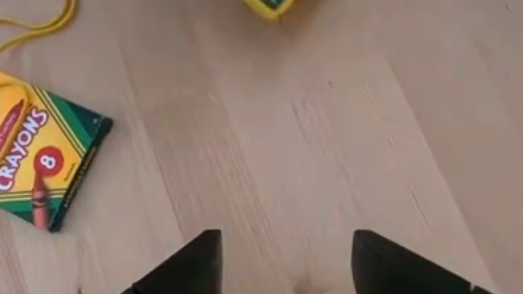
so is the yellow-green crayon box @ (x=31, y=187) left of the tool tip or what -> yes
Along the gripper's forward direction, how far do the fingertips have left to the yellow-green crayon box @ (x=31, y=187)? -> 138 mm
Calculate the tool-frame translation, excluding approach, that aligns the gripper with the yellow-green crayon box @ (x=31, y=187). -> left 134 mm and down 40 mm
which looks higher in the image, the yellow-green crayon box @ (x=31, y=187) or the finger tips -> the yellow-green crayon box @ (x=31, y=187)
